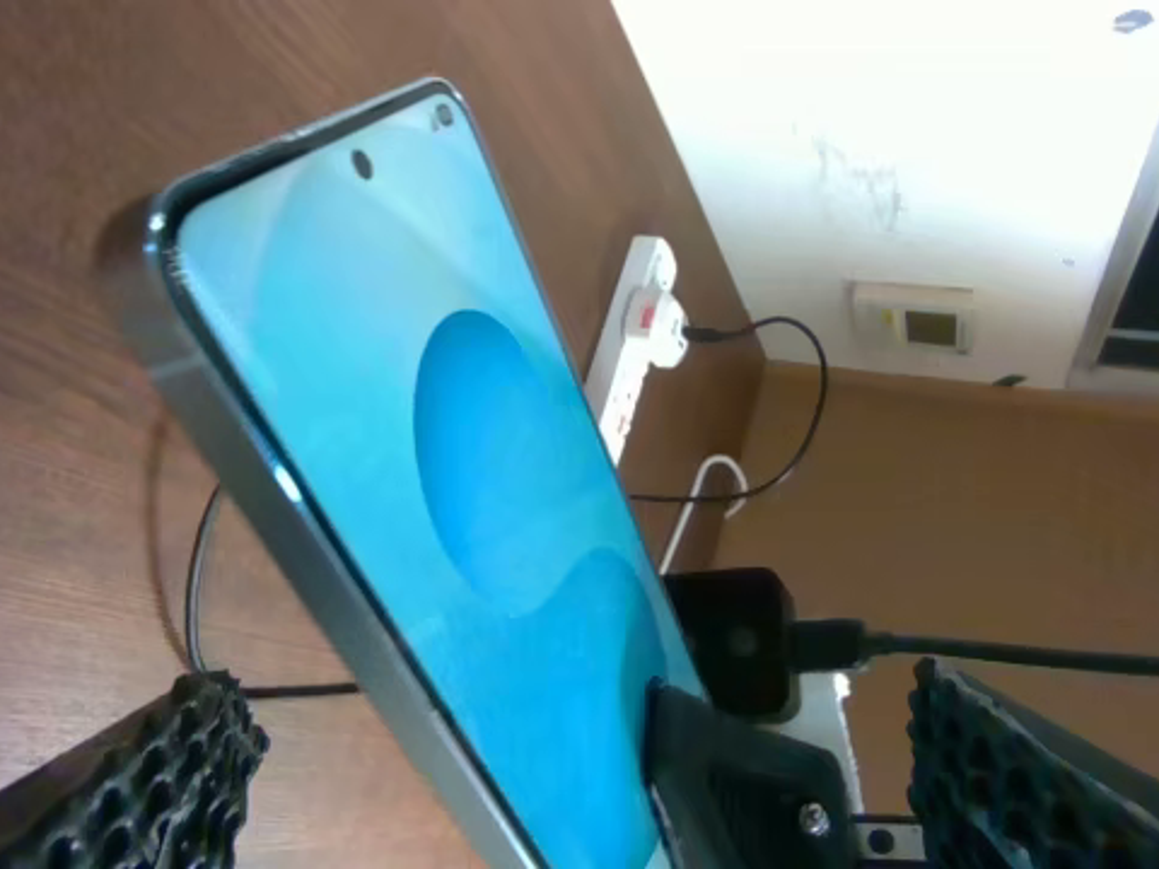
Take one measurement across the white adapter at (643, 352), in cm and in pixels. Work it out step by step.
Real size ~ 6.7 cm
Endpoints: (599, 338), (677, 363)
Apparent size = sqrt((677 - 599)**2 + (363 - 338)**2) = 82 px
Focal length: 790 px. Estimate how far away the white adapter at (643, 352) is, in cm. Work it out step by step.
Depth = focal length * real size / apparent size = 790 * 6.7 / 82 = 64.5 cm
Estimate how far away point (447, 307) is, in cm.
10.4
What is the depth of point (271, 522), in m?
0.077
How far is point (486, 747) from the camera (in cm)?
9.5
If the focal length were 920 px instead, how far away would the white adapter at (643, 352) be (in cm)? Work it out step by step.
Depth = focal length * real size / apparent size = 920 * 6.7 / 82 = 75.2 cm
